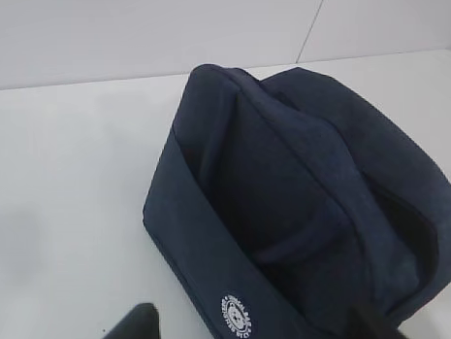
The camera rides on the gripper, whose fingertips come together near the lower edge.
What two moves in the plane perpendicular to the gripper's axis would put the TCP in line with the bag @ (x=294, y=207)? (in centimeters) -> right 2.6, down 2.5
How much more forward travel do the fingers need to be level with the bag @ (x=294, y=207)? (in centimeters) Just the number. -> 15.8
